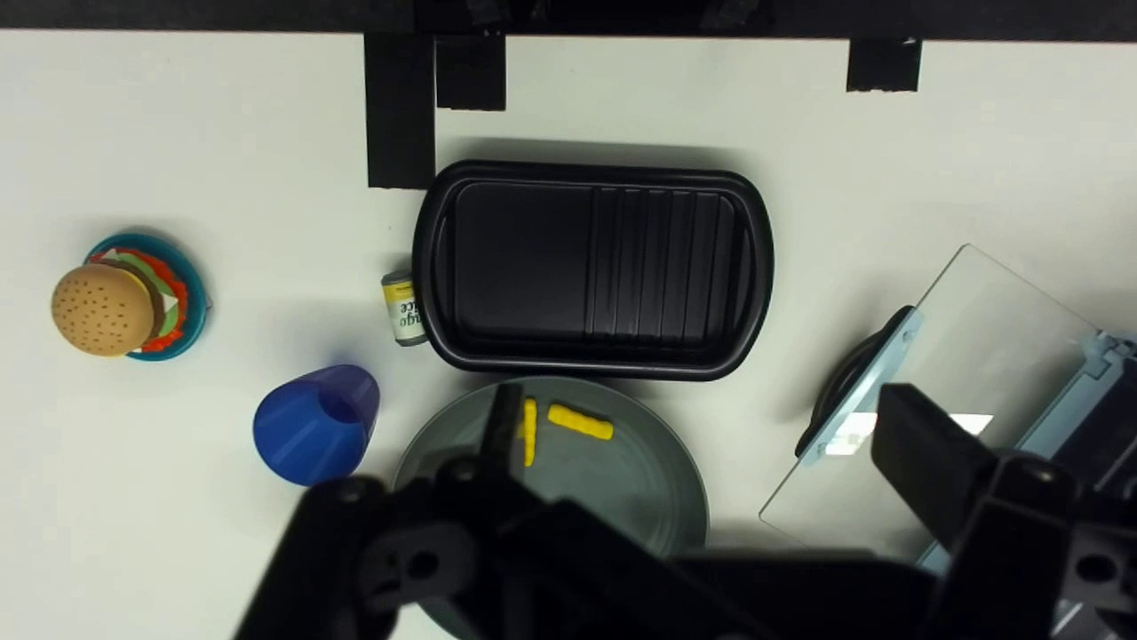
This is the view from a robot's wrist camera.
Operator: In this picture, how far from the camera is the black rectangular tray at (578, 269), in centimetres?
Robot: 49.9 centimetres.
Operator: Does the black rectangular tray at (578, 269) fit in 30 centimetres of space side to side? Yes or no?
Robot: Yes.
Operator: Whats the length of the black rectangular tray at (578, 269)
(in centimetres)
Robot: 26.0 centimetres.
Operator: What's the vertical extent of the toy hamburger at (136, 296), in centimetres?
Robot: 6.8 centimetres.
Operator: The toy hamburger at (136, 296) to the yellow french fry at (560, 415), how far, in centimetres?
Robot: 31.4 centimetres.
